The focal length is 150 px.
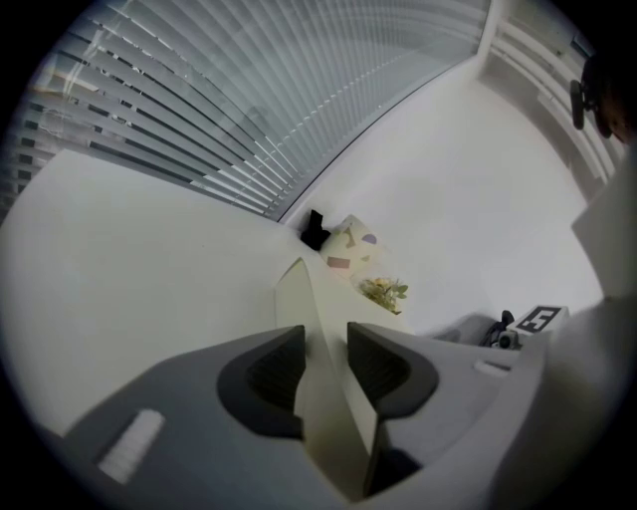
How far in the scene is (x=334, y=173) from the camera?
1.529 ft

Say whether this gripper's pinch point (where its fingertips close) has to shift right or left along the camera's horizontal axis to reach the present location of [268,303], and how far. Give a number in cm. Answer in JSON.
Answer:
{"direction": "left", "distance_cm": 6.8}

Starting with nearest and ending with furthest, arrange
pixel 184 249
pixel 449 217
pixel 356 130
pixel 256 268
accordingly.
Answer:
1. pixel 184 249
2. pixel 256 268
3. pixel 356 130
4. pixel 449 217

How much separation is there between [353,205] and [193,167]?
628mm

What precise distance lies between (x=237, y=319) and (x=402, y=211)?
0.71m

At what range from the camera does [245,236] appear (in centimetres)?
24.4

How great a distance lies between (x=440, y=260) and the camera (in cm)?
55.0

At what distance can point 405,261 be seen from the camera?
0.60 m

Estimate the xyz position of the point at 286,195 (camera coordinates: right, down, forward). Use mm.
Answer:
(-105, -180, 445)

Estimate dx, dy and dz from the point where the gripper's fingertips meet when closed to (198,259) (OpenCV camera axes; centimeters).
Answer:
(-13.3, -4.7, 2.0)

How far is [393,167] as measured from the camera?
2.033ft

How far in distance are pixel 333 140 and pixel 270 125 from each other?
219 mm

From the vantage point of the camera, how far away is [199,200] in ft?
0.68

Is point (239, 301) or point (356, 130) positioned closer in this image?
point (239, 301)

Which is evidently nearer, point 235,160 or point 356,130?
point 235,160

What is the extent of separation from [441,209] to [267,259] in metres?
0.73

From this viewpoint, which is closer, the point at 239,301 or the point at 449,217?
the point at 239,301

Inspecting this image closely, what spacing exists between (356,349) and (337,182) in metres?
0.54

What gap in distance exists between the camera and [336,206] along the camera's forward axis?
2.155ft

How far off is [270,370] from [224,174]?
350 millimetres

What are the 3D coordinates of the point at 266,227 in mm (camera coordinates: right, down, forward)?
(-132, -64, 355)

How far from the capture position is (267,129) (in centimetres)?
25.1

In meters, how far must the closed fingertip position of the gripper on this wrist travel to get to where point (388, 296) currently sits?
0.45

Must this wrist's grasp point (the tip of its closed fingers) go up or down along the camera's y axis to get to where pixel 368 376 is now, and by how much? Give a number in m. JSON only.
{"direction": "down", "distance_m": 0.019}

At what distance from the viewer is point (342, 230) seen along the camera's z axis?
1.681 feet

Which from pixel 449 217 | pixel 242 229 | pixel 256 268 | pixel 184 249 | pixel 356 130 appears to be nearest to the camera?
pixel 184 249

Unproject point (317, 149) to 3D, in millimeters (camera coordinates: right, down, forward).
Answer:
(-9, -299, 382)
